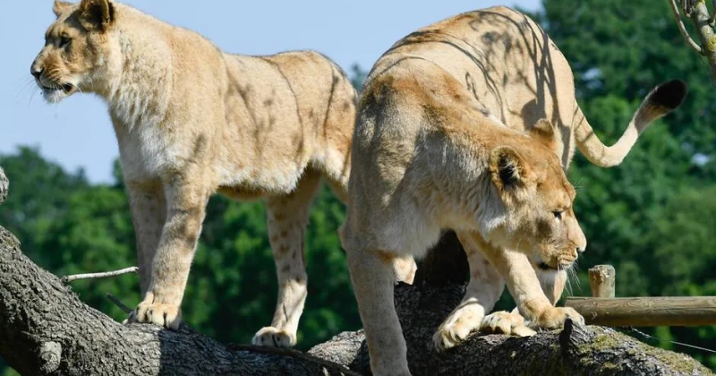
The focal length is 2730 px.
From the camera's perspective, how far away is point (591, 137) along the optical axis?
57.3ft

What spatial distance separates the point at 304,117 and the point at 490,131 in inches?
200

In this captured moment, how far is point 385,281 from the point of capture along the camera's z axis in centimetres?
1346

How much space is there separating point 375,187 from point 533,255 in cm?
90

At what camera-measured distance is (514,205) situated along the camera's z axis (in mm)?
13273

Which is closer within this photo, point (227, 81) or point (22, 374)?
point (22, 374)

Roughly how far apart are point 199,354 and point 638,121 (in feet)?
16.9

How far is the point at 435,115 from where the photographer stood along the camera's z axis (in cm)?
1334

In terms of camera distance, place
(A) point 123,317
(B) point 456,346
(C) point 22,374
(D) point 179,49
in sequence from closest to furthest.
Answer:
(C) point 22,374, (B) point 456,346, (D) point 179,49, (A) point 123,317

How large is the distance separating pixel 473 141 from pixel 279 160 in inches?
186

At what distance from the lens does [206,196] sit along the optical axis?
1645cm

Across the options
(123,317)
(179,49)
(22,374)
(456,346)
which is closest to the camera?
(22,374)

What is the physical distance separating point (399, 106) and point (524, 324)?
1349 mm

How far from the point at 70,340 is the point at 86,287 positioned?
68.3 m

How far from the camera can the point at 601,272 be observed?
17125 mm

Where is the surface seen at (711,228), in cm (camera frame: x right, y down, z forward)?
(1004, 116, 7737)

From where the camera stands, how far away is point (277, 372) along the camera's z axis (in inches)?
551

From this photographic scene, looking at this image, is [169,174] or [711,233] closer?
[169,174]

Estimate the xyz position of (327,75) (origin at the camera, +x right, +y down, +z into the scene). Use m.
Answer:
(-0.21, -0.78, 18.94)

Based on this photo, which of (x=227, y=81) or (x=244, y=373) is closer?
(x=244, y=373)

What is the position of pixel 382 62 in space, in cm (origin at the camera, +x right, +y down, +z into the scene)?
(13, -68, 1473)

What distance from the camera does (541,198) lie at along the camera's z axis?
13273mm

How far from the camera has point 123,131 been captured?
54.7 ft
